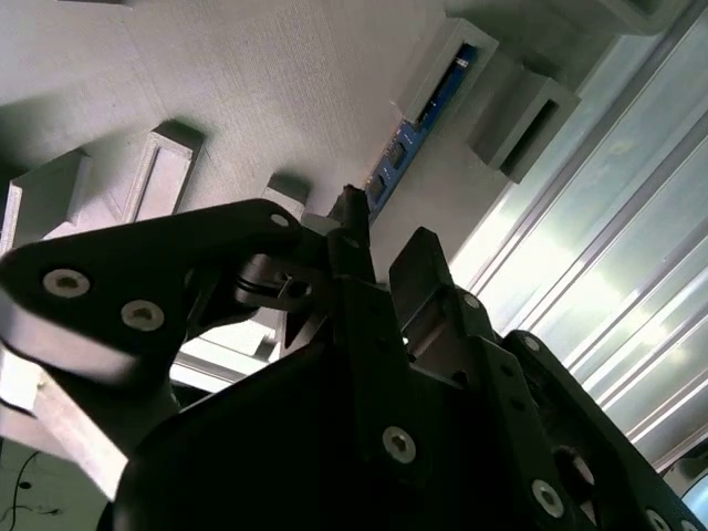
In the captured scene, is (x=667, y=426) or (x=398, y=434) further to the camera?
(x=667, y=426)

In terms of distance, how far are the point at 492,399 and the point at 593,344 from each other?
190 mm

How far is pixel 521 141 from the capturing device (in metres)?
0.159

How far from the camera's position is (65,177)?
0.172m

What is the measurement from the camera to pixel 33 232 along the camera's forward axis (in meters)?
0.166

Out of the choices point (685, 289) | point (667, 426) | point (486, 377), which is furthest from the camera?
point (667, 426)

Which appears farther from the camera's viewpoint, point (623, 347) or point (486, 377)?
point (623, 347)

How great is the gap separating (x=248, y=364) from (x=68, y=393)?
0.184m

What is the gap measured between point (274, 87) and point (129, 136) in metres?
0.062

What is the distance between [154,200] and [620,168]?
19.9 centimetres

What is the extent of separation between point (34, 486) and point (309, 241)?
1.819m

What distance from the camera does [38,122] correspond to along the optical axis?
17.0 cm

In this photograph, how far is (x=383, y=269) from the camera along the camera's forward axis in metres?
0.207

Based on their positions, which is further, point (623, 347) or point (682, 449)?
point (682, 449)

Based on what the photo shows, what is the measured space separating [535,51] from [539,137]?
36 millimetres

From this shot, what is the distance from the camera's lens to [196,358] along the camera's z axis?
243mm

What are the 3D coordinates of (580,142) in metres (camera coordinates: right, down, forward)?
(0.096, -0.051, 0.184)

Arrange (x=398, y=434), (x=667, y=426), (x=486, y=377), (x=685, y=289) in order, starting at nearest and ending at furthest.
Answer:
(x=398, y=434) < (x=486, y=377) < (x=685, y=289) < (x=667, y=426)

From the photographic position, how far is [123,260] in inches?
3.15

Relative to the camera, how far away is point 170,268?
83 millimetres

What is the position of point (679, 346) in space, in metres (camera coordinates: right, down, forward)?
(0.183, 0.047, 0.242)

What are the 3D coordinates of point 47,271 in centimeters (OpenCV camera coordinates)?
(-5.0, 0.2, 7.1)

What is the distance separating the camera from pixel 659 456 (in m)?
0.290
